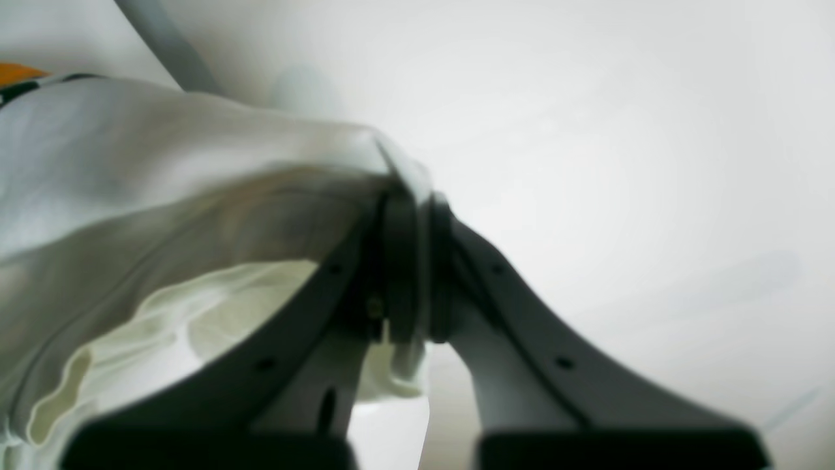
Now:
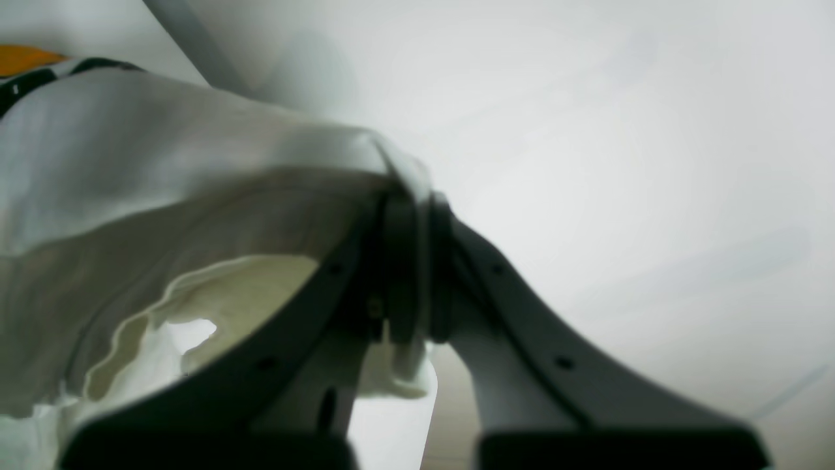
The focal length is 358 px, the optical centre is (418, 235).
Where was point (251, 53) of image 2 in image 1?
[240, 75]
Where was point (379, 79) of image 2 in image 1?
[366, 100]
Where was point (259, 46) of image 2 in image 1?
[248, 68]
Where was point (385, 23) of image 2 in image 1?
[371, 45]
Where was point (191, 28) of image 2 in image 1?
[181, 51]
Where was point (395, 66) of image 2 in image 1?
[382, 88]
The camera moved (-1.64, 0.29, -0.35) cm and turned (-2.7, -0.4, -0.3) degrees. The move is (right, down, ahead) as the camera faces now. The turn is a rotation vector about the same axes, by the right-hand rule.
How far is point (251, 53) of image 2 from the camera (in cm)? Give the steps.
Same point in image 1: (240, 75)
Lens distortion: small
Without the rotation = (240, 75) rotated by (2.7, 0.4, 0.3) degrees = (240, 54)
Disparity in x = 240 - 251 = -11 px
Pixels from centre = 240 - 418 = -178 px
Depth = (focal length * move right - pixels from centre * move ahead) / disparity = (358 * (-1.64) - (-178) * (-0.35)) / (-11) = (-587.12 - 62.3) / (-11) = -649.42 / (-11) = 59.0 cm
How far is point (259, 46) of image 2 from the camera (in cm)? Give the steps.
Same point in image 1: (248, 68)
Lens distortion: small
Without the rotation = (248, 68) rotated by (2.7, 0.4, 0.3) degrees = (248, 47)
Disparity in x = 248 - 259 = -11 px
Pixels from centre = 248 - 418 = -170 px
Depth = (focal length * move right - pixels from centre * move ahead) / disparity = (358 * (-1.64) - (-170) * (-0.35)) / (-11) = (-587.12 - 59.5) / (-11) = -646.62 / (-11) = 58.8 cm
